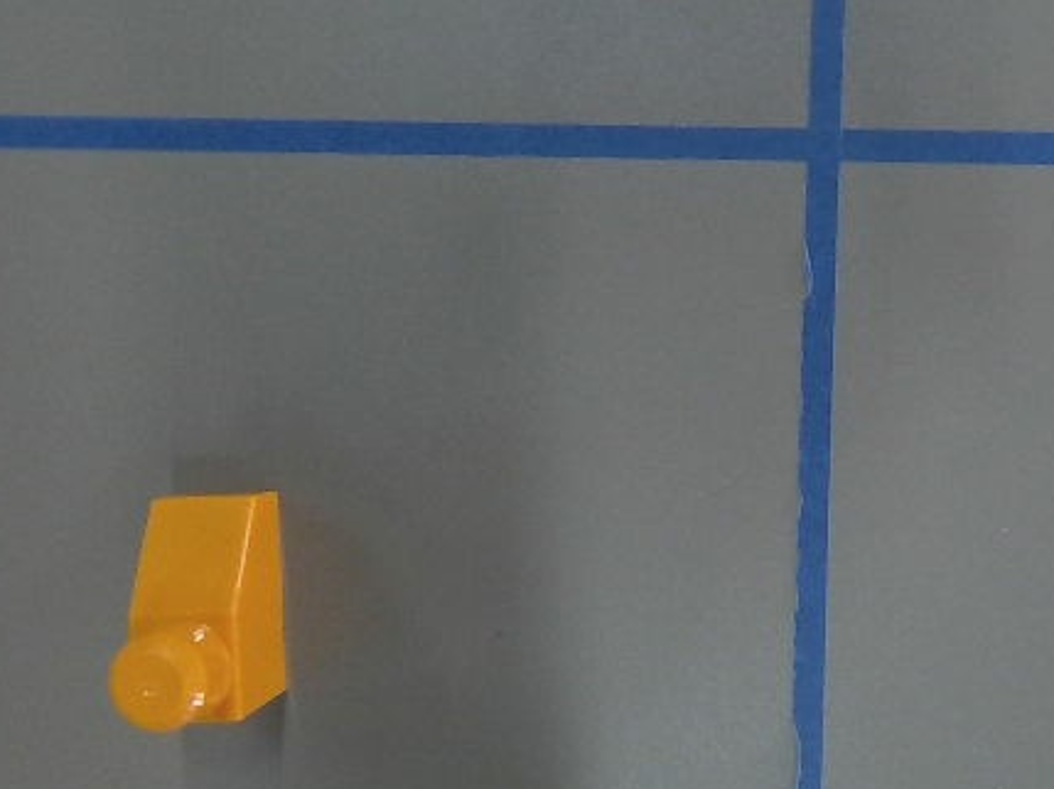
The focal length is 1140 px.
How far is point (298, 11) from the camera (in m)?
0.342
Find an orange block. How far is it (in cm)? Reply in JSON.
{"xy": [200, 659], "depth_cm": 30.5}
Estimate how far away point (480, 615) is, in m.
0.354
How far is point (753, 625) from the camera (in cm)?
35.4
